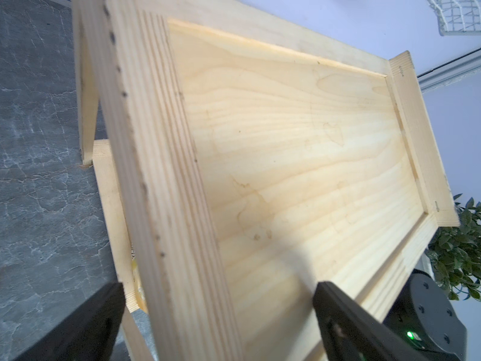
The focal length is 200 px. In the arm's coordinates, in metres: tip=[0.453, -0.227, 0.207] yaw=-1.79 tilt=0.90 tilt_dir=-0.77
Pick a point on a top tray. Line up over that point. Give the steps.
Top tray: at (298, 156)
Spot straight below the gripper: (215, 292)
Offset right in the picture ≈ 0.037 m
Offset up in the picture ≈ 0.063 m
Picture right, in the arm's axes = (cos(yaw), sin(yaw)) = (cos(-1.79), sin(-1.79)) = (-0.217, -0.976)
Picture up, in the arm's axes = (-sin(yaw), cos(yaw)) = (0.976, -0.217)
Move = offset right * picture right + offset up * picture up = 0.037 * (-0.217, -0.976) + 0.063 * (0.976, -0.217) = (0.053, -0.050) m
Target = tip + move = (0.453, -0.227) + (0.053, -0.050) = (0.506, -0.277) m
Length of the move = sqrt(0.053^2 + (-0.050)^2) = 0.073 m
Lined up to begin with (within 0.02 m)? 0.073 >= 0.02, so no
